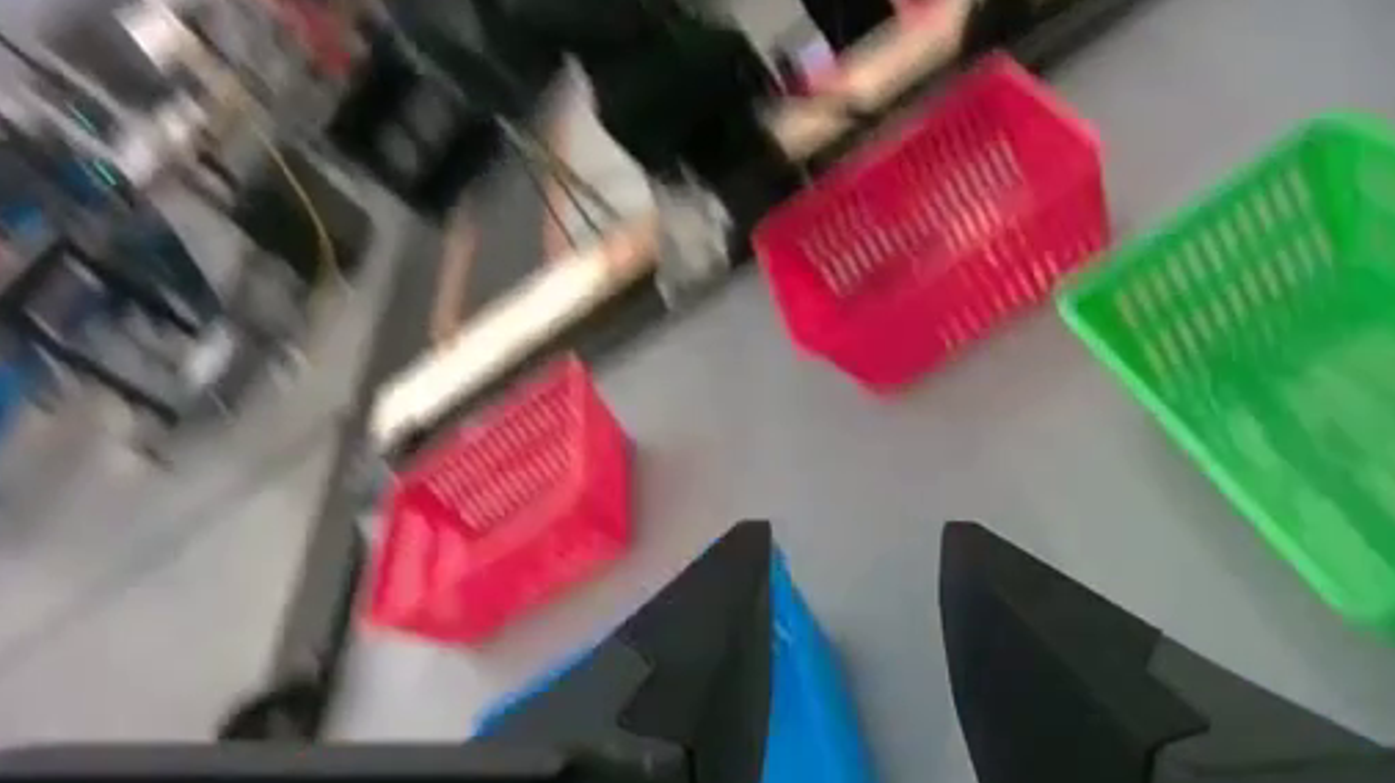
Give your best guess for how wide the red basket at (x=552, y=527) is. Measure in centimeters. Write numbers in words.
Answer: sixteen centimetres
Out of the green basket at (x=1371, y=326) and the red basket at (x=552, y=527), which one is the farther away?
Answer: the red basket
